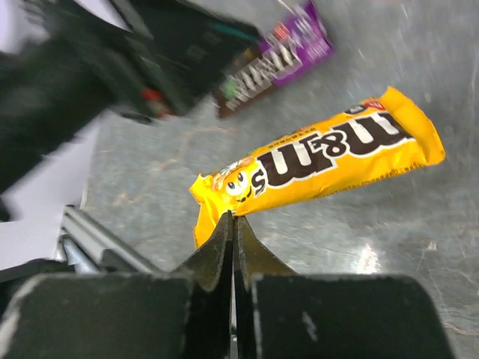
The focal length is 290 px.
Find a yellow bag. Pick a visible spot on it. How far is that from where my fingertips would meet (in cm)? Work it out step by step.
Where the fingertips would meet: pixel (234, 221), depth ~ 14.9 cm
Yellow bag: pixel (383, 138), depth ~ 12.8 cm
Forward = object depth - fingertip depth = 12.8 - 14.9 = -2.1 cm
Right of the fingertips ~ 6.6 cm
Down from the fingertips ~ -3.9 cm
Straight-line distance = sqrt(forward**2 + right**2 + down**2) = sqrt((-2.1)**2 + 6.6**2 + (-3.9)**2) = 7.9 cm
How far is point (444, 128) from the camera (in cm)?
18.2
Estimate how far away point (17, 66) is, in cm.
15.8
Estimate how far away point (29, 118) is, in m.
0.159
